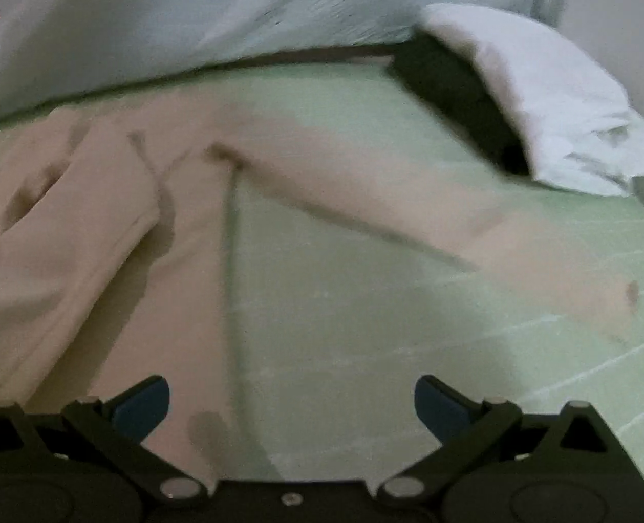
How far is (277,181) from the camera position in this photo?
305 mm

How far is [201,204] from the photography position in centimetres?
27.6

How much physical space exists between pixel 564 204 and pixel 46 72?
679 mm

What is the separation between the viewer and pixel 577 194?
1.139ft

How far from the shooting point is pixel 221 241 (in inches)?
9.85

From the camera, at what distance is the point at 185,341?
192 millimetres

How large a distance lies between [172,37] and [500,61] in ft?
1.328

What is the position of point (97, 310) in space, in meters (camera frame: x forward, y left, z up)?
(0.200, 0.134, -0.028)

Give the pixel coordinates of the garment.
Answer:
[47,247]

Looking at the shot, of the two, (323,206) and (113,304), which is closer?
(113,304)

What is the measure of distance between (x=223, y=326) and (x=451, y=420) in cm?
13.9

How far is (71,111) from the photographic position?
1.394ft

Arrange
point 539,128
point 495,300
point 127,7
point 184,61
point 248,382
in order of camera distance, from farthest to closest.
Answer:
point 184,61 → point 127,7 → point 539,128 → point 495,300 → point 248,382

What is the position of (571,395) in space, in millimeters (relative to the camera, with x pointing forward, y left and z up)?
(185, -153, -77)

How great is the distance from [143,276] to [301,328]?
10.5 cm

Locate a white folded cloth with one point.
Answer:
[543,99]

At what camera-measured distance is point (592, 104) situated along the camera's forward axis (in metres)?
0.287

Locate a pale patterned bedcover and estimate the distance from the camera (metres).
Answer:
(185,1), 0.389 metres

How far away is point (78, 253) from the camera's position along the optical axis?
0.220 metres

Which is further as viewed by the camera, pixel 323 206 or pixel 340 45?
pixel 340 45
